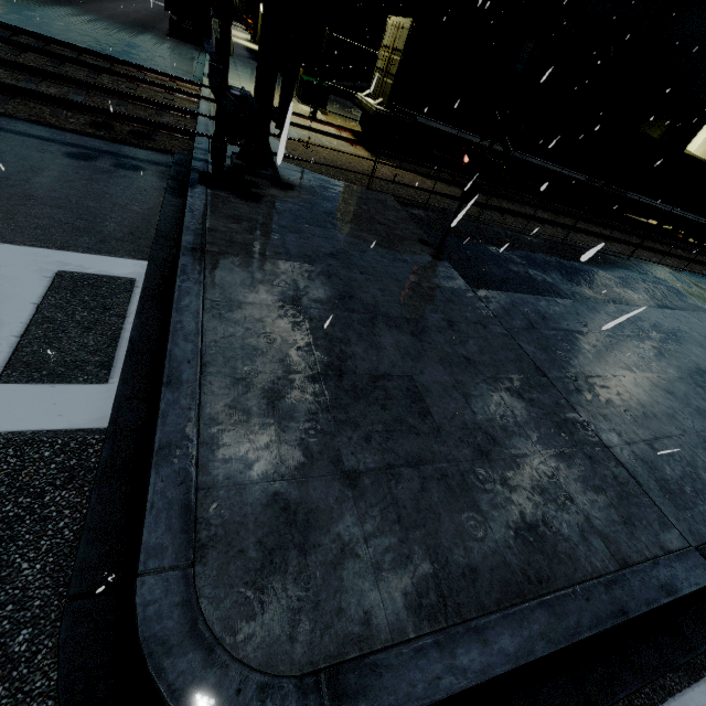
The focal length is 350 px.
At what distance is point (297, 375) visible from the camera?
12.9 feet

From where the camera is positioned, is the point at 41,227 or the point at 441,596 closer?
the point at 441,596

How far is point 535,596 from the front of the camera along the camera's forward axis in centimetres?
293

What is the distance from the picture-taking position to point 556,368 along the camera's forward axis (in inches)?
230

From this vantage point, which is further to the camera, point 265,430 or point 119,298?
point 119,298

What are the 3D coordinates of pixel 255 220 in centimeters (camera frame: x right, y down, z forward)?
(-179, -244, 648)

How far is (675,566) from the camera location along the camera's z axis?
11.7ft

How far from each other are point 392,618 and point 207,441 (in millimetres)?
1966

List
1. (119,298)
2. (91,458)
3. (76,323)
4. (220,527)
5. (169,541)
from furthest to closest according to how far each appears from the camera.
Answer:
(119,298) > (76,323) > (91,458) > (220,527) > (169,541)

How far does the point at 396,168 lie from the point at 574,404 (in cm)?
1101

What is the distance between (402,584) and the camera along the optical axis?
2.68 metres

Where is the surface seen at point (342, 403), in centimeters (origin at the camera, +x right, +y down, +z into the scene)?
(-11, 55, 385)

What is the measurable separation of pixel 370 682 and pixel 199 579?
1.25 meters

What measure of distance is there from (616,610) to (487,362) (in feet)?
10.2

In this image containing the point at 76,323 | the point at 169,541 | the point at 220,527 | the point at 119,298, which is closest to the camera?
the point at 169,541

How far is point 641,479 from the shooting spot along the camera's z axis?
443 cm

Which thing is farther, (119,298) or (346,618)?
(119,298)

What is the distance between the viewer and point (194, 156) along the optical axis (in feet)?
25.7

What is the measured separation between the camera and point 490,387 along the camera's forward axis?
16.1 feet

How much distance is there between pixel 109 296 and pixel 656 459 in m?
7.48

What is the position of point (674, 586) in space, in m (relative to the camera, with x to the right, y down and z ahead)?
(3.09, 2.24, 3.39)

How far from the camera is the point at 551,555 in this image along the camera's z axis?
326 cm

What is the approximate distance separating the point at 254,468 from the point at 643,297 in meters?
14.6
